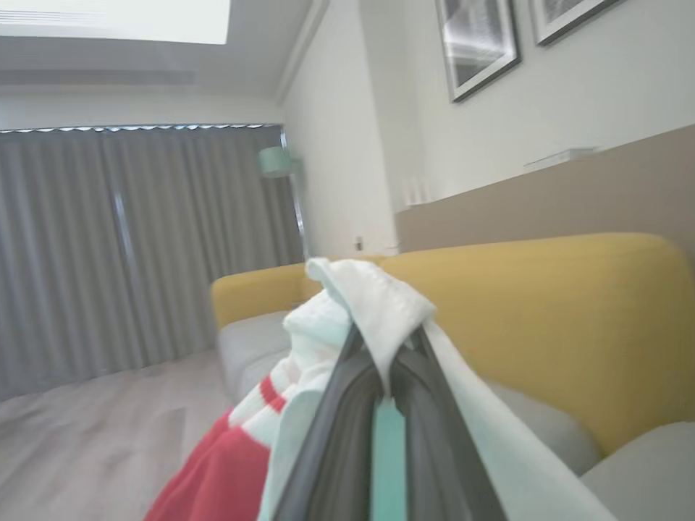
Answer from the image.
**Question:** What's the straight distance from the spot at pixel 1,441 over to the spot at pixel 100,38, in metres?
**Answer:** 2.551 m

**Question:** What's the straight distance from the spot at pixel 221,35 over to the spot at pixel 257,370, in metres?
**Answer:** 2.466 m

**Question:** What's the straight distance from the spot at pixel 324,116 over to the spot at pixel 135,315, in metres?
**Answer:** 2.312 m

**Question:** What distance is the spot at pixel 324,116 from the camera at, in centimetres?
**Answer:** 262.4 cm

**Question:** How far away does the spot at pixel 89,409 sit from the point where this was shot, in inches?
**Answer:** 89.2 in

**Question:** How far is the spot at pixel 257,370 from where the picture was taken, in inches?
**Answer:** 51.8 in

